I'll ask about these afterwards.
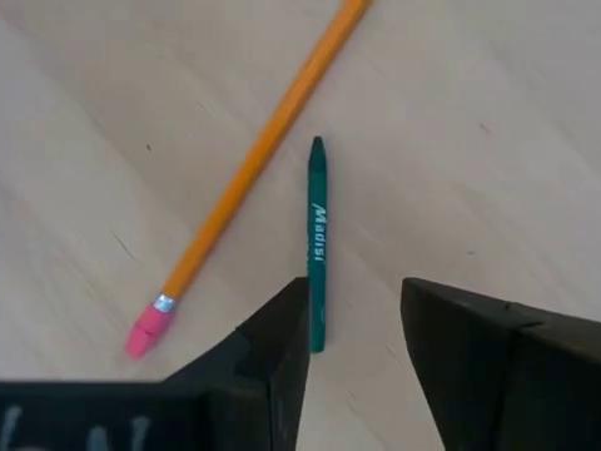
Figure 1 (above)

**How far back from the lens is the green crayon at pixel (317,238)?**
~165 mm.

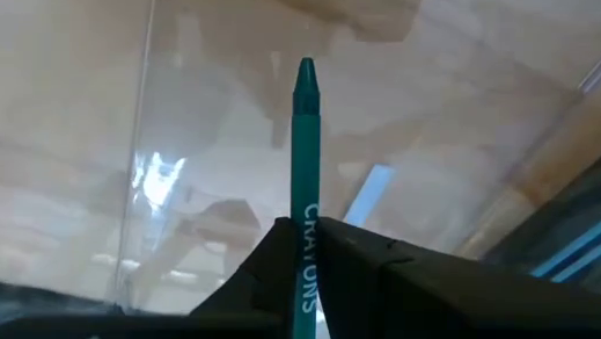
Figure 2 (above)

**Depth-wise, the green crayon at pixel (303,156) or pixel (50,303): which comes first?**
The green crayon at pixel (303,156).

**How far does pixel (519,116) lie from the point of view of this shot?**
~145 mm.

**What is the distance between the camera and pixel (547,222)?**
~177 mm.

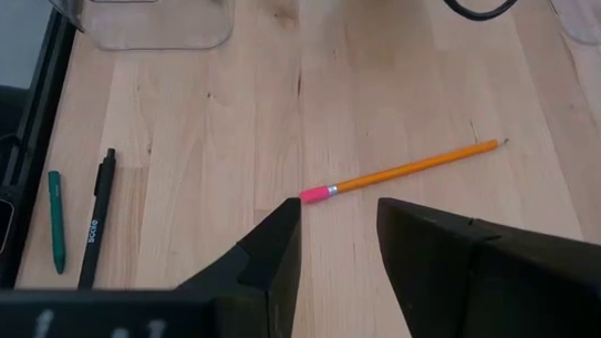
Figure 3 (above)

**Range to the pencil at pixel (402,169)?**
~319 mm.

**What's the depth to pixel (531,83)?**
~357 mm.

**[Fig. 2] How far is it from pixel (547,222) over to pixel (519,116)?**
~61 mm.

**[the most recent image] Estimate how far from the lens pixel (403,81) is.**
~357 mm.

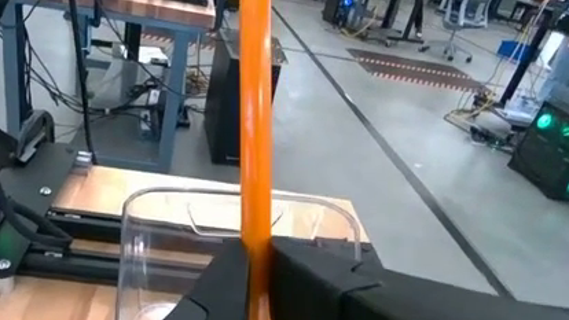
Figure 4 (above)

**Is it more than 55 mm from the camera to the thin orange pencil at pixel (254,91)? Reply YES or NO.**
YES.

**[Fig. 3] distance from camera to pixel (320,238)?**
~303 mm.

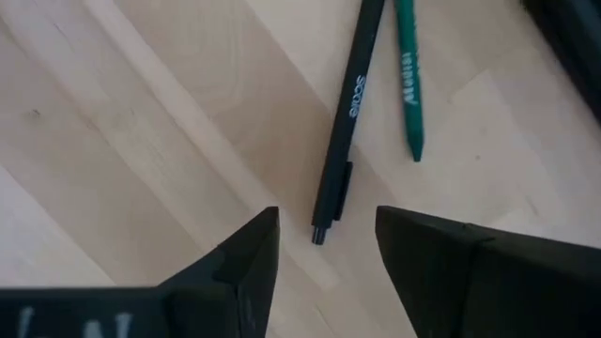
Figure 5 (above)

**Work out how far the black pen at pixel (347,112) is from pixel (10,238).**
~181 mm.

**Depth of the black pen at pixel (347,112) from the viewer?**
~141 mm.

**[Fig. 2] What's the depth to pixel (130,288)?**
~199 mm.

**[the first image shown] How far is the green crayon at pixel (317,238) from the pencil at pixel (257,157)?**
~42 mm.

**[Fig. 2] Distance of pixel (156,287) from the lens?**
~200 mm.

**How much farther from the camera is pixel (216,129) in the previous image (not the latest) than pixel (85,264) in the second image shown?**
2113 mm.

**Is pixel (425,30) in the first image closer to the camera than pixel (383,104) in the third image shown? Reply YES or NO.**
YES.

